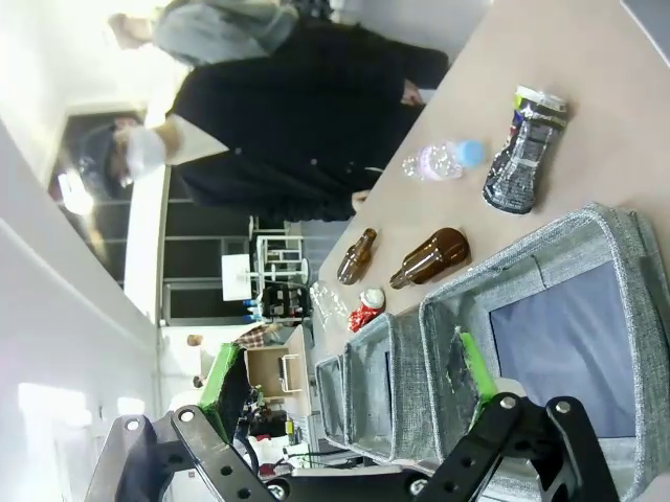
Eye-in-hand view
depth reading for the point at 28,275 - 2.08 m.
the point at 372,273 depth from viewpoint - 0.85 m.
the point at 171,241 depth - 5.42 m.
extra depth of the point at 155,368 over the point at 409,153 - 4.28 m.
estimated depth of the point at 41,45 - 2.81 m.
3D dist the point at 28,275 to the point at 372,273 - 2.56 m.
the point at 60,217 depth (from camera) - 2.65 m.
